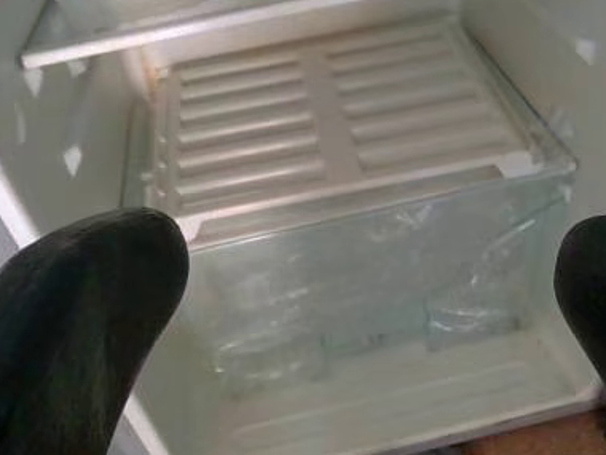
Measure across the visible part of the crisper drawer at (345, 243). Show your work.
Physical size ~ 40.1 cm
Opposite edges: (303, 42), (389, 451)
Size in the image = sqrt((389 - 303)**2 + (451 - 42)**2) = 418 px
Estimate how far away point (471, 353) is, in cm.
65.2
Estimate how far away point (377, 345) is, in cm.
64.9
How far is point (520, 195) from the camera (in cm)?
53.2
